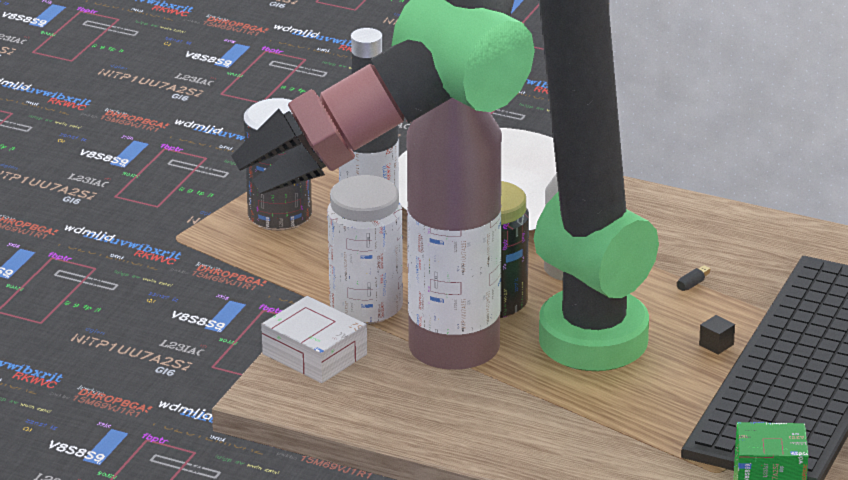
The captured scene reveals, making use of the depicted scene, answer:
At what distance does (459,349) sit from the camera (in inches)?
116.42

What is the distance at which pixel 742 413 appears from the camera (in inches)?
113.29

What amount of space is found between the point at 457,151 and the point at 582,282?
19.2cm

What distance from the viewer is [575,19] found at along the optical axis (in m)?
2.758

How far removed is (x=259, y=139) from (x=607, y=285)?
0.505 metres

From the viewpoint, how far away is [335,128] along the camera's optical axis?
2.532 m

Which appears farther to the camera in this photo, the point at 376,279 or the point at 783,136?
the point at 783,136

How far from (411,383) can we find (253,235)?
12.20 inches

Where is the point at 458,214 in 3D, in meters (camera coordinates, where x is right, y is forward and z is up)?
(0.032, 2.878, 0.023)

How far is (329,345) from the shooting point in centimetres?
294.2

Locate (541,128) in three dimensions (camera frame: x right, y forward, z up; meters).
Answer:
(0.188, 5.012, 0.179)

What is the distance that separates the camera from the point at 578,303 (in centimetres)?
295.2

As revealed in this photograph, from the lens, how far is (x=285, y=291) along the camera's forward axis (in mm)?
4607

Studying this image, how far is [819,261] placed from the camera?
3099mm

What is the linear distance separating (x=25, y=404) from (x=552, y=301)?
1529 mm

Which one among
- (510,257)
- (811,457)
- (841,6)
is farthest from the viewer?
(841,6)

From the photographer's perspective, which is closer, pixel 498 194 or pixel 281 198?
pixel 498 194

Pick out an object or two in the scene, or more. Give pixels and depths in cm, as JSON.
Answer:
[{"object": "box", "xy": [314, 339], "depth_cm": 295.1}, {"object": "block", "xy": [717, 334], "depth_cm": 297.7}]
